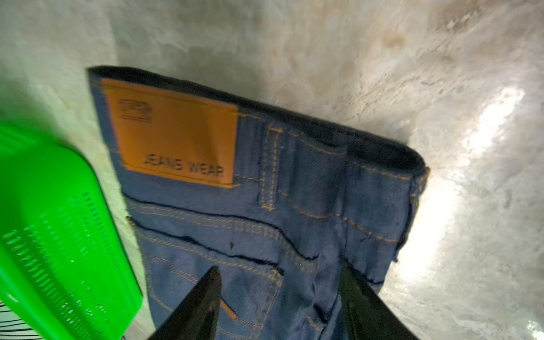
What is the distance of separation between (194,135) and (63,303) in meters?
0.26

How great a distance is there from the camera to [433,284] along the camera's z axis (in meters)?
0.13

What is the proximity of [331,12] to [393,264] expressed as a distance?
0.15 m

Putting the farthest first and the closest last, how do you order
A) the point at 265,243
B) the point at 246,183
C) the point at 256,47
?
the point at 265,243, the point at 246,183, the point at 256,47

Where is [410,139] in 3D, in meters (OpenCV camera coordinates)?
(0.067, -0.014, 0.099)

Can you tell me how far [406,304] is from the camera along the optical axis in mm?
143

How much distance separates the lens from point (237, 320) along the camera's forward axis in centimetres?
20.9

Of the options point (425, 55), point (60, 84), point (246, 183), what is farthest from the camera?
point (60, 84)

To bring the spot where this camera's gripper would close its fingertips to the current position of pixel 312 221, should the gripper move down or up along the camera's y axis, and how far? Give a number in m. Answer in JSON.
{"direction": "up", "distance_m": 0.020}

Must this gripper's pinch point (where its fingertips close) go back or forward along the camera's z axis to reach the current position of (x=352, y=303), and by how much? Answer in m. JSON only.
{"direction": "back", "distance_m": 0.025}

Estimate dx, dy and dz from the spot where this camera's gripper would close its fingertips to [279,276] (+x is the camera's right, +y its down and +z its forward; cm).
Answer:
(0.1, 3.4, 6.4)

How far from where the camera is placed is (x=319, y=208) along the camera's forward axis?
0.11m

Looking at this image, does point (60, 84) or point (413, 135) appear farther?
point (60, 84)

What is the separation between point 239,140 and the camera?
0.12 metres

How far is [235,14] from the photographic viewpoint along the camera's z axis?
0.10 meters

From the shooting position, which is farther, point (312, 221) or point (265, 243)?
point (265, 243)

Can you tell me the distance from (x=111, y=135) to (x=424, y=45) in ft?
0.55

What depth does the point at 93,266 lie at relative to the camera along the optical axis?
24.1 centimetres

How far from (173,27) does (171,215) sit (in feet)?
0.40

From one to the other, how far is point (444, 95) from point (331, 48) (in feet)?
0.18

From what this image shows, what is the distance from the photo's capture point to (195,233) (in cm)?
15.9

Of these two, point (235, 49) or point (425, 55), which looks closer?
point (425, 55)

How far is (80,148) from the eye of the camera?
22.2cm

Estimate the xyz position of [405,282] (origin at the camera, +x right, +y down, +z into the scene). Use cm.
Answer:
(8.9, 7.6, 13.5)

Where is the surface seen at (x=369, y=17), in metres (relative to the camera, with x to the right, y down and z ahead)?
(0.040, -0.063, 0.086)

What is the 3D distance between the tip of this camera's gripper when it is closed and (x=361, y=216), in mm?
58

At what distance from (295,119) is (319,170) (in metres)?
0.03
